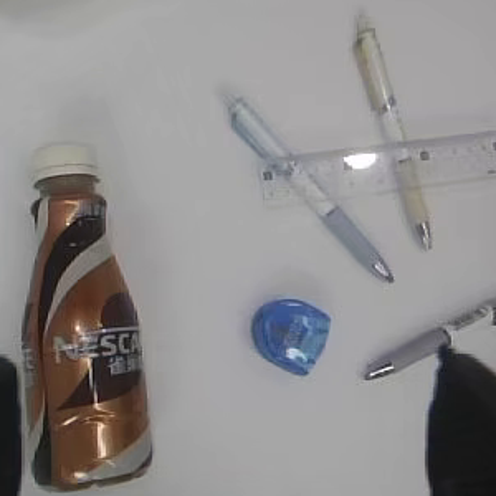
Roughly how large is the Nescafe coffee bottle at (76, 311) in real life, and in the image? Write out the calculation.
True size ≈ 16.0 cm
Endpoints: (61, 144), (93, 483)
Size in pixels = √((93 - 61)² + (483 - 144)²) = 341 px
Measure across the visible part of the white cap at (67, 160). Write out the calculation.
True size ≈ 3.1 cm
Endpoints: (32, 165), (95, 157)
Size in pixels = √((95 - 32)² + (165 - 157)²) = 64 px
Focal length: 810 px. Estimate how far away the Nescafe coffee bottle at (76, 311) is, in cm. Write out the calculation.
Distance = focal length · true size / size in pixels = 810 · 16.0 / 341 = 38.0 cm
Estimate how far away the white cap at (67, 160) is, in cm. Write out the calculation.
Distance = focal length · true size / size in pixels = 810 · 3.1 / 64 = 39.2 cm
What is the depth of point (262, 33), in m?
0.486
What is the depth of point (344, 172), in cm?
47.8
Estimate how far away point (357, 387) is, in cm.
46.1
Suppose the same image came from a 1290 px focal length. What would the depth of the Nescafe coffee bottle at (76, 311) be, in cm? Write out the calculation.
Distance = focal length · true size / size in pixels = 1290 · 16.0 / 341 = 60.5 cm
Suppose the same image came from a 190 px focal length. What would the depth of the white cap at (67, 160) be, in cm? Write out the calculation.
Distance = focal length · true size / size in pixels = 190 · 3.1 / 64 = 9.2 cm
